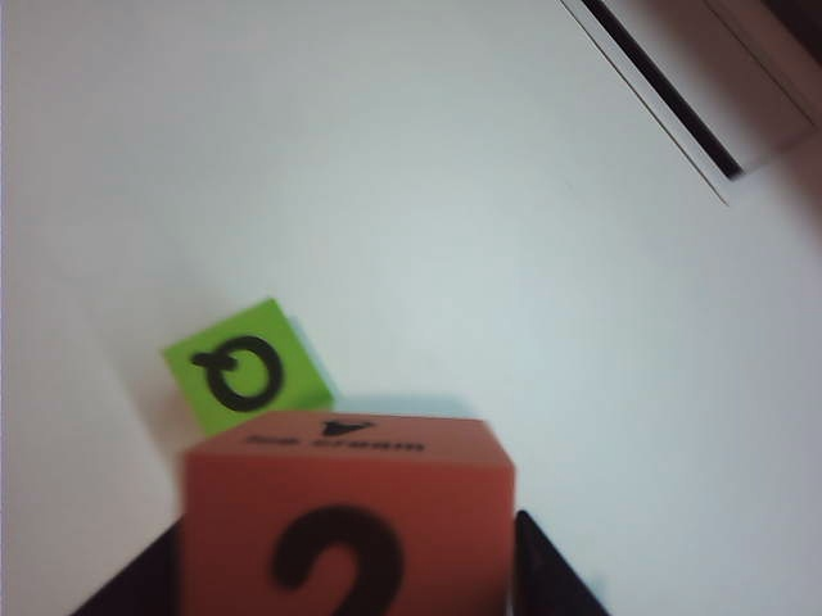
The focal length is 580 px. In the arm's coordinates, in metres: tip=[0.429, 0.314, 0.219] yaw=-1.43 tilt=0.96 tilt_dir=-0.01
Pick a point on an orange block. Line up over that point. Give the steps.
Orange block: pixel (324, 513)
Going straight down, the gripper lands at: (363, 533)
Offset right in the picture: about -0.007 m
Offset up in the picture: about 0.003 m
Picture right, in the arm's axes = (cos(yaw), sin(yaw)) = (cos(-1.43), sin(-1.43)) = (0.140, -0.990)
Picture up, in the arm's axes = (-sin(yaw), cos(yaw)) = (0.990, 0.140)
Move = offset right * picture right + offset up * picture up = -0.007 * (0.140, -0.990) + 0.003 * (0.990, 0.140) = (0.002, 0.007) m
Goal = tip + move = (0.429, 0.314) + (0.002, 0.007) = (0.431, 0.321) m
Length of the move = sqrt(0.002^2 + 0.007^2) = 0.007 m
Already lined up (within 0.02 m)? 0.007 < 0.02, so yes
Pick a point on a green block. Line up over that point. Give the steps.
Green block: pixel (247, 366)
Going straight down, the gripper lands at: (363, 533)
Offset right in the picture: about -0.034 m
Offset up in the picture: about 0.063 m
Picture right, in the arm's axes = (cos(yaw), sin(yaw)) = (cos(-1.43), sin(-1.43)) = (0.140, -0.990)
Picture up, in the arm's axes = (-sin(yaw), cos(yaw)) = (0.990, 0.140)
Move = offset right * picture right + offset up * picture up = -0.034 * (0.140, -0.990) + 0.063 * (0.990, 0.140) = (0.058, 0.042) m
Goal = tip + move = (0.429, 0.314) + (0.058, 0.042) = (0.487, 0.356) m
Length of the move = sqrt(0.058^2 + 0.042^2) = 0.072 m
Already lined up (within 0.02 m)? 0.072 >= 0.02, so no
